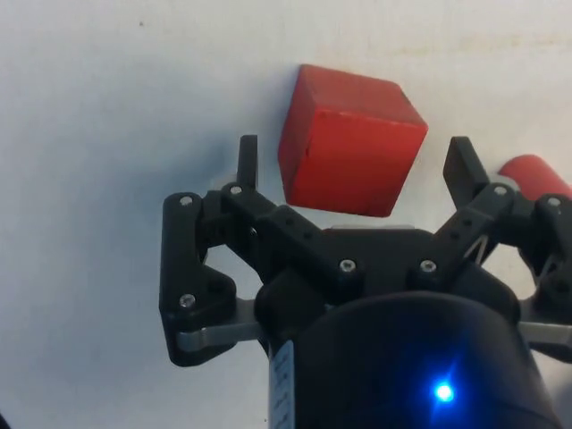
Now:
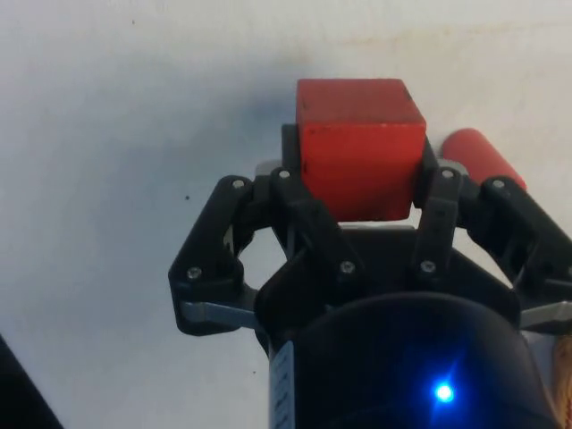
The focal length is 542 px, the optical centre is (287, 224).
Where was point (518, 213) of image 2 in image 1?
moved
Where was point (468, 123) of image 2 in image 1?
[531, 150]
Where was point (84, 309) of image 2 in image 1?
[73, 348]
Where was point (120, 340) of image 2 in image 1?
[114, 381]
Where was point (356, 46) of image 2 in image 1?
[407, 56]
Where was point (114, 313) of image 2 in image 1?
[108, 352]
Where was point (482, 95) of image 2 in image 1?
[549, 116]
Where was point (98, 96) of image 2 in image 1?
[96, 109]
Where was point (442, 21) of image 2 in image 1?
[512, 30]
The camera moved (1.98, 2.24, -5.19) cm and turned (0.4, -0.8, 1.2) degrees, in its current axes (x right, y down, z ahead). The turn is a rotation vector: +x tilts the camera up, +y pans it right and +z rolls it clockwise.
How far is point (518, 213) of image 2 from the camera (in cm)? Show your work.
Match in image 1: it moved, so can't triangulate
Depth by eye ~ 16.9 cm
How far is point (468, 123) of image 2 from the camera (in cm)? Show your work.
Match in image 1: (531, 150)
Lens distortion: small
Without the rotation = (531, 150) rotated by (-0.4, 0.8, -1.2) degrees = (538, 148)
Shift in x = 538 - 468 = 70 px
Pixels from centre = 538 - 287 = 251 px
Depth = (focal length * move right - pixels from centre * move ahead) / shift = (542 * 1.98 - 251 * (-5.19)) / 70 = (1073.16 - (-1302.69)) / 70 = 2375.85 / 70 = 33.9 cm
